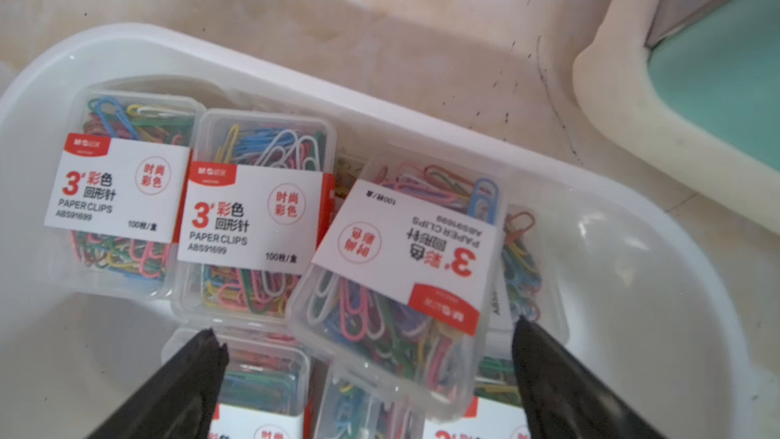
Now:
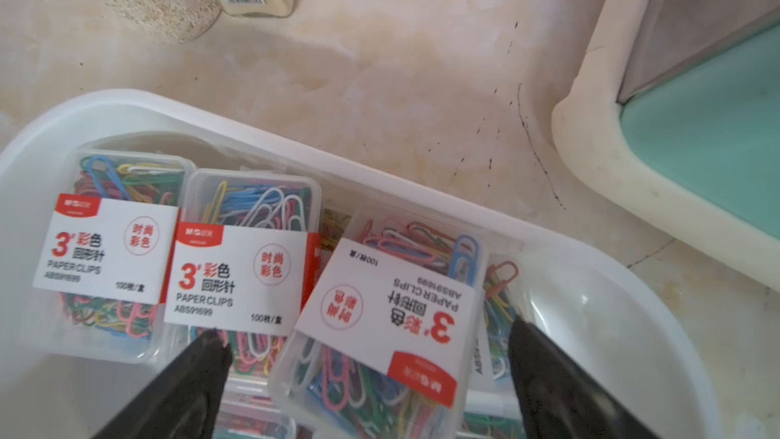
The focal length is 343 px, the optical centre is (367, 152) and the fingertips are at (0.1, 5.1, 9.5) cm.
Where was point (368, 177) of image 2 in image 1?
[389, 113]
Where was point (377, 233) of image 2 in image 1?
[393, 178]
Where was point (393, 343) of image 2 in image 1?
[413, 276]
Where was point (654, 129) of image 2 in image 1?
[683, 71]
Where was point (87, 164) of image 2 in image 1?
[96, 106]
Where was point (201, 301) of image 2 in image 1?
[215, 240]
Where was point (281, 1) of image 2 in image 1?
out of view
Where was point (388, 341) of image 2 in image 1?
[408, 274]
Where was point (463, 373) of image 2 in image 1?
[484, 307]
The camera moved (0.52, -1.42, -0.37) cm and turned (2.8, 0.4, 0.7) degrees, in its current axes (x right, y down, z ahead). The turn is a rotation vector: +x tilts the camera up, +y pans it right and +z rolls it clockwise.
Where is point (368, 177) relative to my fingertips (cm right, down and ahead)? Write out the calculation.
Same point in image 1: (389, 113)
Lens distortion: small, but non-square pixels can throw off triangulation
Depth by eye ≈ 11.6 cm
Right of the camera = (x - centre x) × depth / focal length = (368 - 367) × 11.6 / 343 = 0.0 cm
Down from the camera = (y - centre y) × depth / focal length = (177 - 152) × 11.6 / 343 = 0.8 cm
From the fingertips = (right, down, depth) - fingertips = (0.0, 0.8, 11.6) - (0.1, 5.1, 9.5) = (-0.1, -4.3, 2.1) cm
If I closed now, would that point be between the fingertips? no
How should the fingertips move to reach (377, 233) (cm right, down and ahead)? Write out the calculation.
Same point in image 1: (393, 178)
Lens distortion: small, but non-square pixels can throw off triangulation
Depth by eye ≈ 12.4 cm
Right of the camera ≈ 0.4 cm
Down from the camera ≈ 2.7 cm
From the fingertips = (right, down, depth) - fingertips = (0.4, 2.7, 12.4) - (0.1, 5.1, 9.5) = (0.3, -2.4, 2.9) cm
If I closed now, would that point be between the fingertips? no
